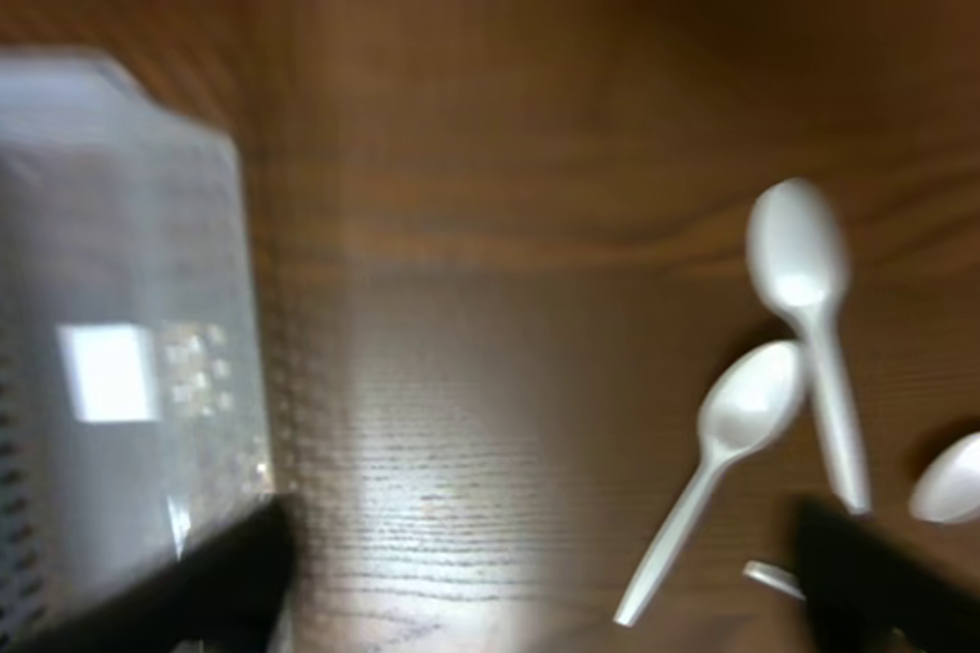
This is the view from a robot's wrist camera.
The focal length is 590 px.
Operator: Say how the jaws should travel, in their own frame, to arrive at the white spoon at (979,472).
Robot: Right by 22.2 cm; down by 11.7 cm; forward by 16.4 cm.
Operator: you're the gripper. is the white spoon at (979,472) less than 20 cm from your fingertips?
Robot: No.
